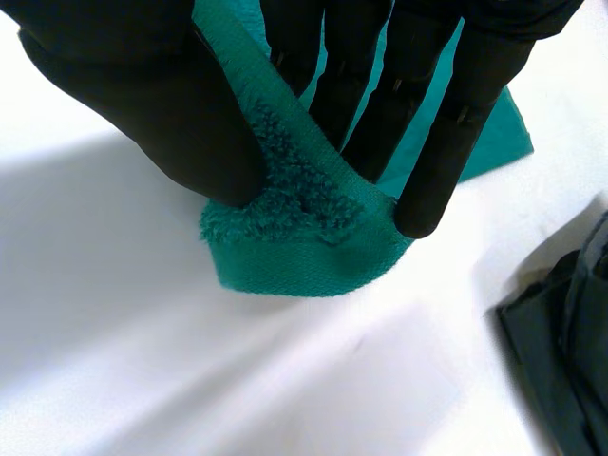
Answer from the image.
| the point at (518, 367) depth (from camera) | 253 millimeters |
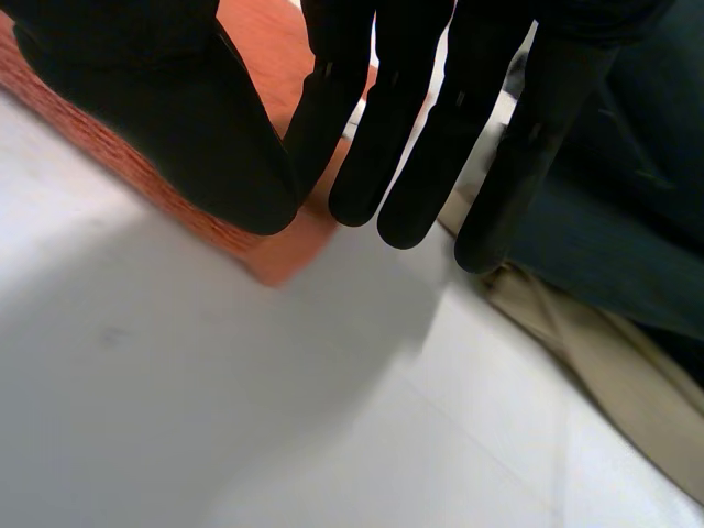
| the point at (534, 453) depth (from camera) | 148 millimeters |
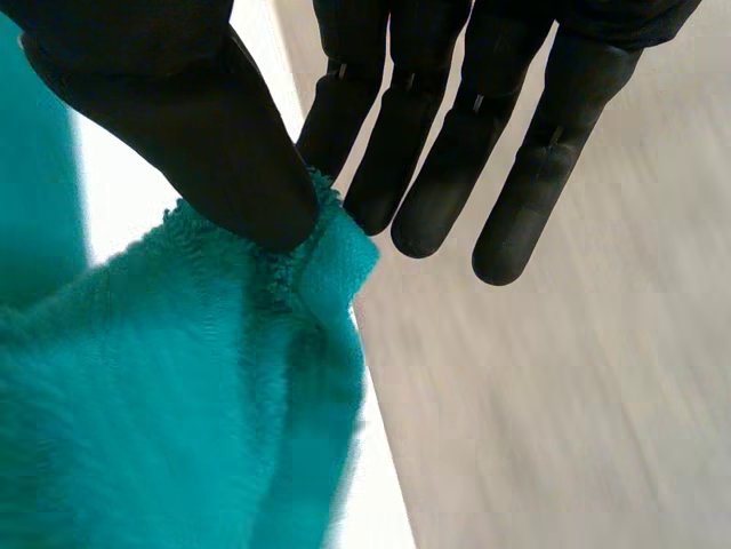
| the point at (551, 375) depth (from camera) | 573 millimeters |
